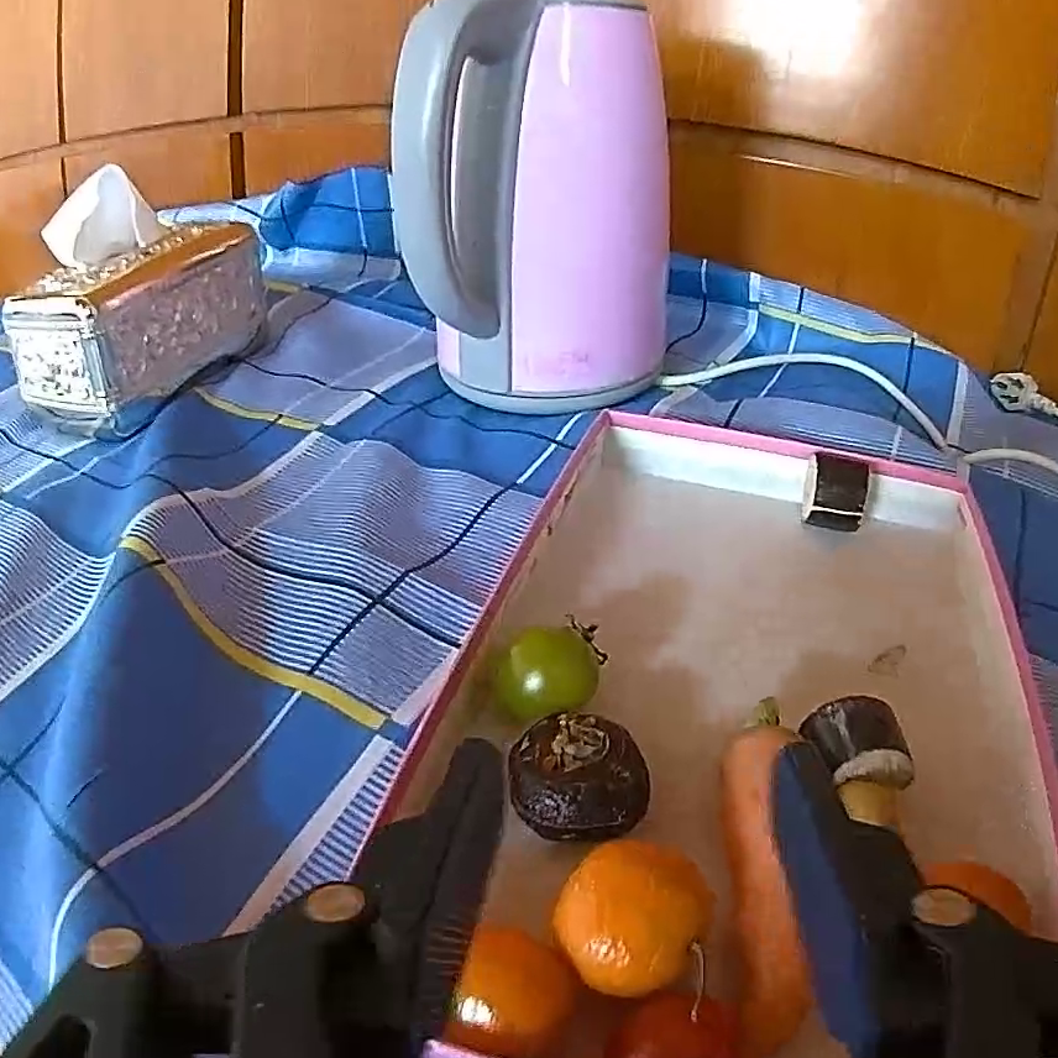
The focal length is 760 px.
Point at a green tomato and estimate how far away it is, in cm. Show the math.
Pixel: (545, 669)
Edge pixels: (491, 687), (598, 655)
Apparent span = √((598 − 491)² + (687 − 655)²) = 112 px
Actual span ≈ 3.4 cm
Depth = focal length × actual span / apparent span = 760 × 3.4 / 112 = 23.1 cm
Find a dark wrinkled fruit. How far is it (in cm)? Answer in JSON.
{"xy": [580, 775], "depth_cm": 20.0}
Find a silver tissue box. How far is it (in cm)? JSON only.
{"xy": [141, 314], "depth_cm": 37.2}
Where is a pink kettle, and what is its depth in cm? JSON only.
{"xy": [534, 192], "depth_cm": 34.9}
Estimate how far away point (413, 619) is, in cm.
27.2
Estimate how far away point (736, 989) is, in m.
0.169
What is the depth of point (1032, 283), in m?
0.492
